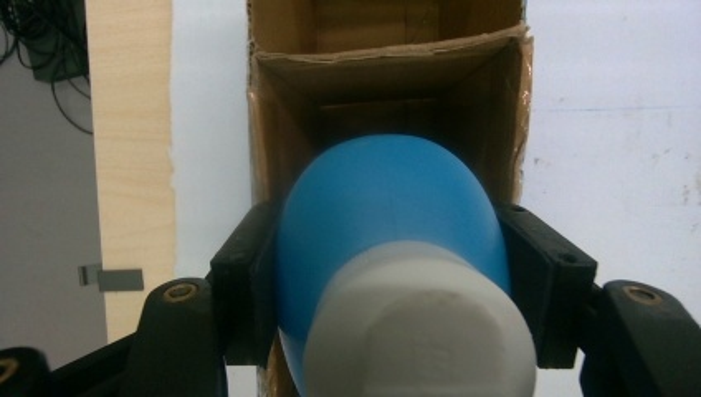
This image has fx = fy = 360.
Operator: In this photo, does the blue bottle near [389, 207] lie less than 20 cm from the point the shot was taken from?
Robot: yes
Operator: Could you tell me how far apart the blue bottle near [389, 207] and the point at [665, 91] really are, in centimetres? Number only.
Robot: 28.5
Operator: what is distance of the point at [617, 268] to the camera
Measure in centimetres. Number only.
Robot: 26.3
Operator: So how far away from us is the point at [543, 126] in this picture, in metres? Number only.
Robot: 0.260
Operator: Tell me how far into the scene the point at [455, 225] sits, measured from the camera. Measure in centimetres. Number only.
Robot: 8.4
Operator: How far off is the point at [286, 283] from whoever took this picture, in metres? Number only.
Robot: 0.086
